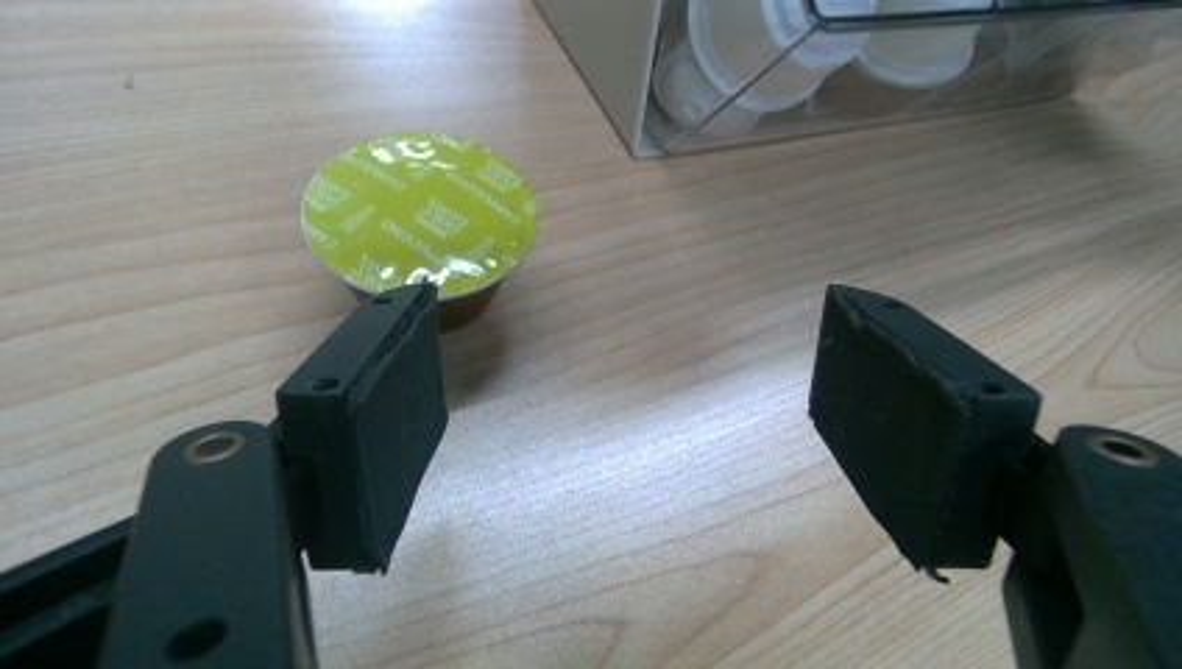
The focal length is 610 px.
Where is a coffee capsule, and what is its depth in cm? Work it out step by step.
Position in the image: (419, 224)
Opposite edges: (321, 169), (513, 265)
Size in the image = sqrt((513 - 321)**2 + (265 - 169)**2) = 215 px
True size ~ 5.1 cm
Depth = focal length * true size / size in the image = 610 * 5.1 / 215 = 14.5 cm
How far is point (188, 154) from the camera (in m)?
0.18
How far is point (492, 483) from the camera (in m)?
0.14
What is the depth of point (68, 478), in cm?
12.8
